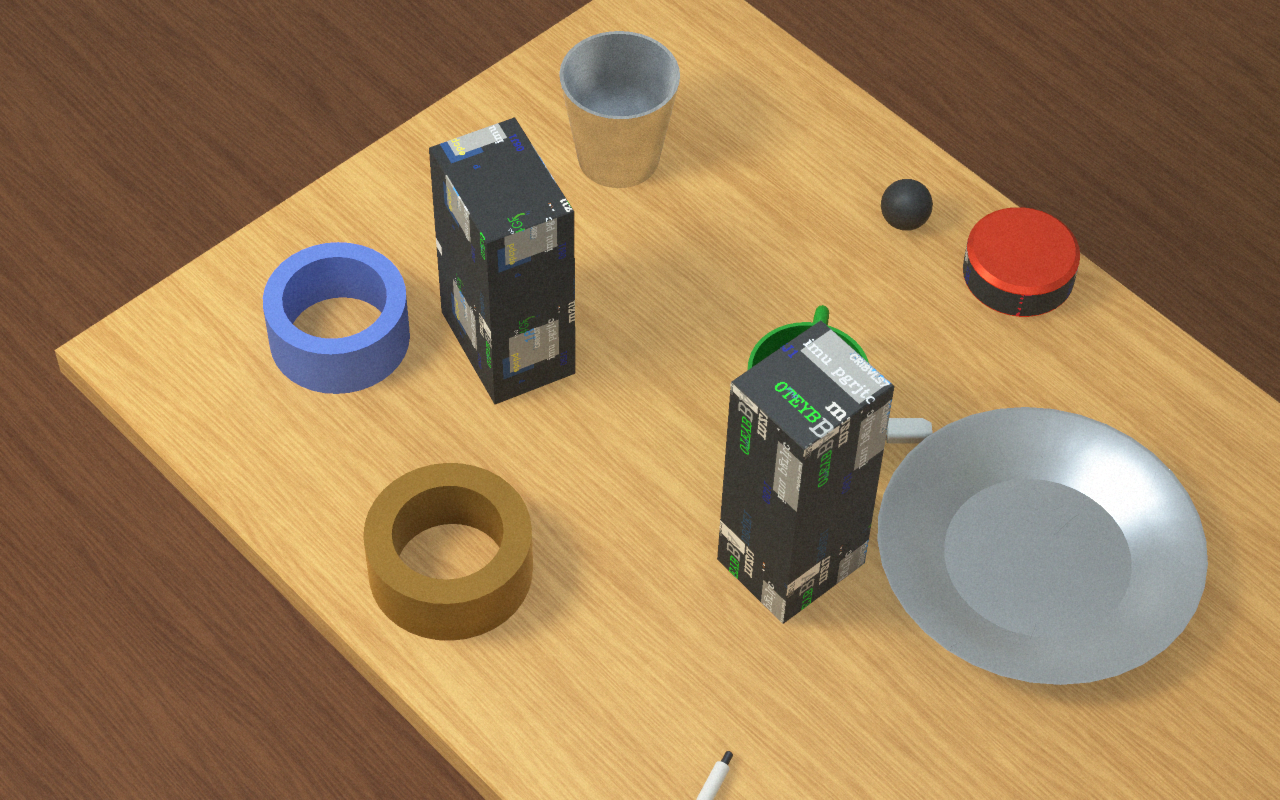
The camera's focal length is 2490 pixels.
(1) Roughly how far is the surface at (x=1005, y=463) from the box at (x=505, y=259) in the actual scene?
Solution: 0.39 metres
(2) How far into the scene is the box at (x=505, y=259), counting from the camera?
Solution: 1.69 metres
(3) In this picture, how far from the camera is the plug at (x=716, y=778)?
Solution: 1.63 metres
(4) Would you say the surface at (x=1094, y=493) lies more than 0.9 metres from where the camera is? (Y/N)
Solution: Y
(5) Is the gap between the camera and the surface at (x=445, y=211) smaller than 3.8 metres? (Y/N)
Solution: Y
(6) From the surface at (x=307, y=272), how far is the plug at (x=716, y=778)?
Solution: 0.50 metres
